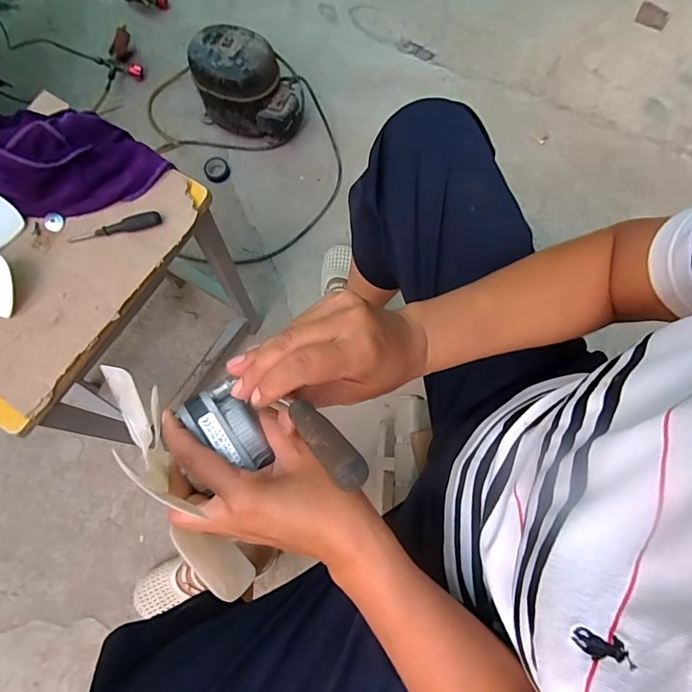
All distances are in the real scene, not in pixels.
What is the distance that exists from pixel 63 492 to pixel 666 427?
37.46 inches

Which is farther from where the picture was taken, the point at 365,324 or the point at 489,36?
the point at 489,36

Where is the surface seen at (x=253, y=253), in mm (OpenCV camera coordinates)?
(-200, -198, 985)

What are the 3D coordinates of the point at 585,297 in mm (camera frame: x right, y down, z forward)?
(192, -39, 375)

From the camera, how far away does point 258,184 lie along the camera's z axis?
1029 mm

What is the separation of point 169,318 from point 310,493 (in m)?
0.752

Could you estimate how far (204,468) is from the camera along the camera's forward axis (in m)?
0.286

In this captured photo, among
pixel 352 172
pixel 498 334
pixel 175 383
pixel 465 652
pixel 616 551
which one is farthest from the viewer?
pixel 352 172

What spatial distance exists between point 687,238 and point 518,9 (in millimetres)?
1141

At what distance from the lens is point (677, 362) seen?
245mm

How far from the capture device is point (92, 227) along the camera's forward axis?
1.658 ft

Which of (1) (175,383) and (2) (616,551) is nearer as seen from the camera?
(2) (616,551)

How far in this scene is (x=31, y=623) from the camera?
2.539 ft

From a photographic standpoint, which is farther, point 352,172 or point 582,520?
point 352,172

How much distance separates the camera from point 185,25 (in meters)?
1.130

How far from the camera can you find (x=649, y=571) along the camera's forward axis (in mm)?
208

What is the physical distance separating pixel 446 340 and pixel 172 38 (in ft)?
3.892

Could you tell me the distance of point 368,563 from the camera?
28.6 cm

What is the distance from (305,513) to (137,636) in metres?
0.368

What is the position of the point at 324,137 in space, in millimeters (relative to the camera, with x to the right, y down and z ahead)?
(-50, -467, 1043)

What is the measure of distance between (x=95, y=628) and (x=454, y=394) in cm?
75.7

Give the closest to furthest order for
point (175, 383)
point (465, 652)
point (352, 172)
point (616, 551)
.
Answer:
1. point (616, 551)
2. point (465, 652)
3. point (175, 383)
4. point (352, 172)

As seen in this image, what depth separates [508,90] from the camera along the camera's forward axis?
3.646ft
